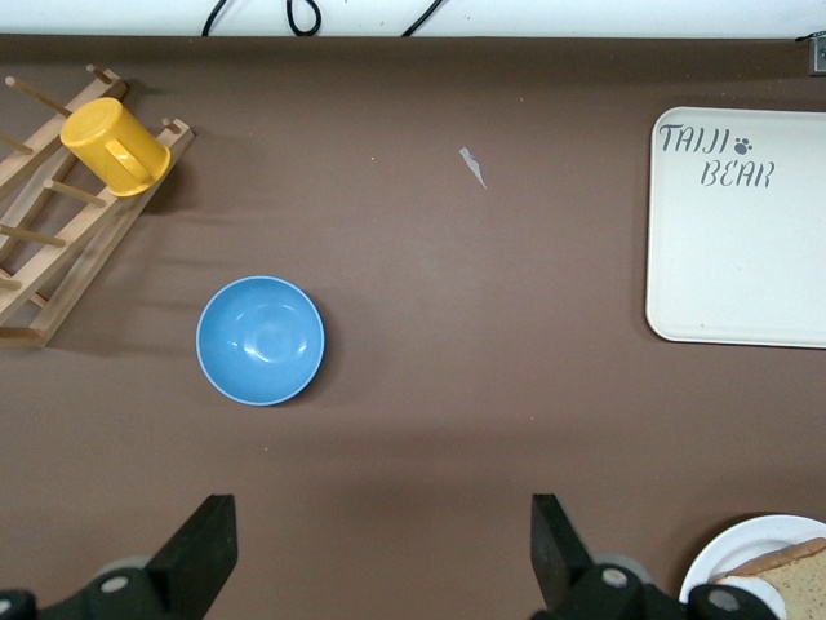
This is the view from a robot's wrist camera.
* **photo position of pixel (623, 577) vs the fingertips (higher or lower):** lower
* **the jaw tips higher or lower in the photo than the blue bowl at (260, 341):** lower
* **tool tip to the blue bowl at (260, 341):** 42.8 centimetres
